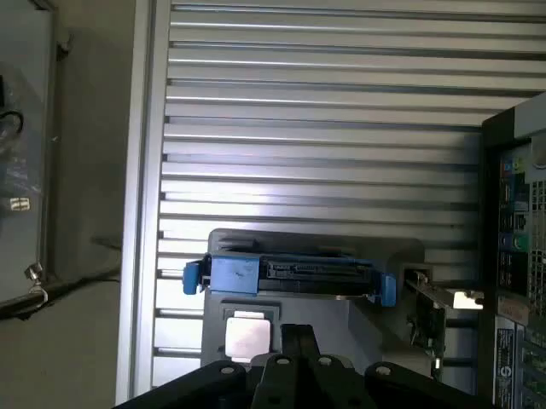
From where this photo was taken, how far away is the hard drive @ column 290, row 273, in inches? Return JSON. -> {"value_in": 7}
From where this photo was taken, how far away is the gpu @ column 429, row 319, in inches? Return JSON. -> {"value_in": 11}
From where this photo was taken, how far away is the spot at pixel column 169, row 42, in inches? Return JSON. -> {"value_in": 14}
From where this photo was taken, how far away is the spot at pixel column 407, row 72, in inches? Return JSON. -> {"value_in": 14}
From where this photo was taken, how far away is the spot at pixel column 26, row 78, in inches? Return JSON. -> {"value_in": 43}
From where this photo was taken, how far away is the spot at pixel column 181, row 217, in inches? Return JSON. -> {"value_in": 14}
